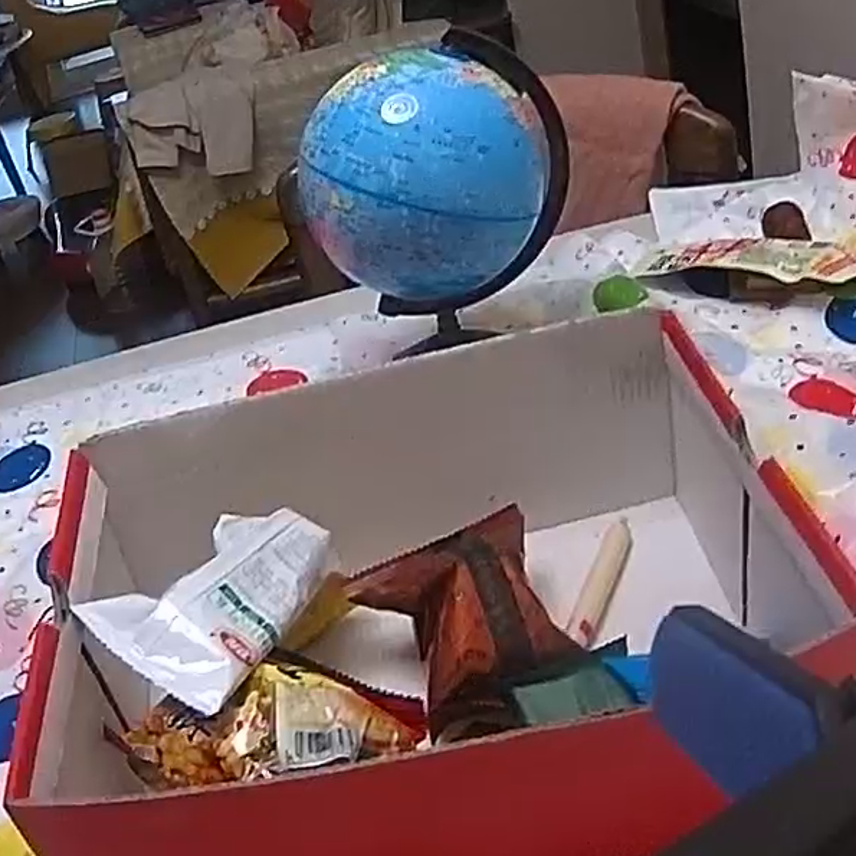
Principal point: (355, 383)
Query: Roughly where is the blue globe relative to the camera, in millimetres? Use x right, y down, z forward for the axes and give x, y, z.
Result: (55, -102, 524)
